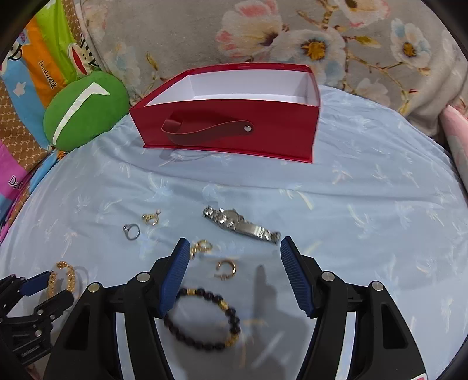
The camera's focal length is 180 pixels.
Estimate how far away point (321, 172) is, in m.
0.239
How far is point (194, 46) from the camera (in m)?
0.371
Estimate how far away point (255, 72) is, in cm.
37.0
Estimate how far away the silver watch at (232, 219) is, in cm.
19.1
